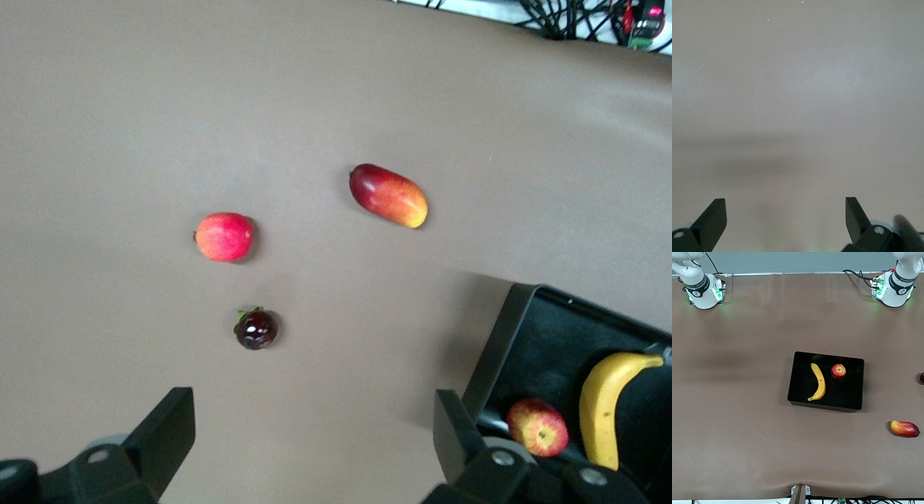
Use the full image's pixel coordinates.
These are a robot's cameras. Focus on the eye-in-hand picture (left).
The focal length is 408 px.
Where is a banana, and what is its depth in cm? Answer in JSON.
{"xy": [609, 404], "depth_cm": 56.1}
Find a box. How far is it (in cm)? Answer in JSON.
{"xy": [503, 338], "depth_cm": 54.4}
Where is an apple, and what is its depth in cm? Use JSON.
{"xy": [539, 427], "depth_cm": 54.5}
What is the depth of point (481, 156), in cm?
59.4
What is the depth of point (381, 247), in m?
0.617
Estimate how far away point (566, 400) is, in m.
0.604
